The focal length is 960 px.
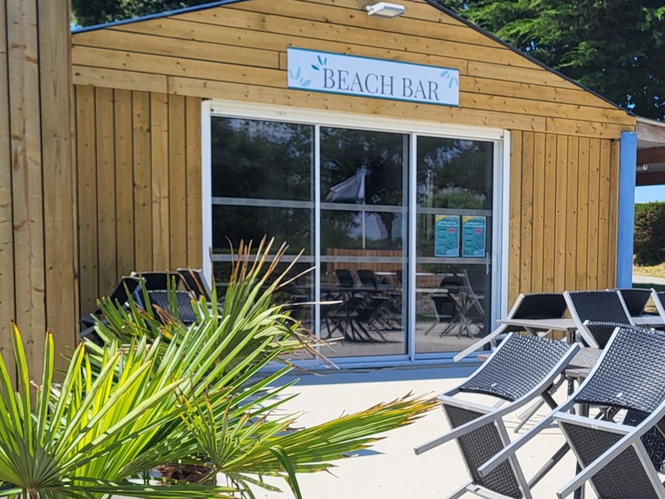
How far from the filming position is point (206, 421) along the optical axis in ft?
6.72

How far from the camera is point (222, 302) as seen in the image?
108 inches

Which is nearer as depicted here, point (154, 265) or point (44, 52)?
point (44, 52)

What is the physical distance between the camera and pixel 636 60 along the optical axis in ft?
52.6

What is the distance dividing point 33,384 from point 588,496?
2974mm

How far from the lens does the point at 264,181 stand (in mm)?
8701

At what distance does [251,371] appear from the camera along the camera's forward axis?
2.46 metres

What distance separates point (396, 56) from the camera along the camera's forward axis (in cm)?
907

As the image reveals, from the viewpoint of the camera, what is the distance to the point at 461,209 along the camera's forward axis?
9597mm

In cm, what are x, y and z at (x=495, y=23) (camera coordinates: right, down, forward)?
(288, -397, 1689)

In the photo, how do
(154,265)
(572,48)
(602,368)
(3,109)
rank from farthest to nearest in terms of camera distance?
(572,48)
(154,265)
(3,109)
(602,368)

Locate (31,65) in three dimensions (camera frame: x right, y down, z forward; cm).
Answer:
(-153, -94, 520)

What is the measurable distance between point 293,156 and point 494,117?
6.99 ft

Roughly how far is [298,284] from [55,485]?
7014 millimetres

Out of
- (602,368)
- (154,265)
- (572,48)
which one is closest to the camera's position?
(602,368)

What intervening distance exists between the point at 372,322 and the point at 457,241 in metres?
1.22

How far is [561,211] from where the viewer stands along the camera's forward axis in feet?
32.5

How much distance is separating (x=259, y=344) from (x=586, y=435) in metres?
1.50

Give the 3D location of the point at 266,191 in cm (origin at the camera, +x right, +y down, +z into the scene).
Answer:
(-57, -51, 870)

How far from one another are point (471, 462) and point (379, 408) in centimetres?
189

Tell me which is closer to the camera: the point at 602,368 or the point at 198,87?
the point at 602,368

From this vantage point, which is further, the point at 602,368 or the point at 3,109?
the point at 3,109

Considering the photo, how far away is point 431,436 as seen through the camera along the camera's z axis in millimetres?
5807
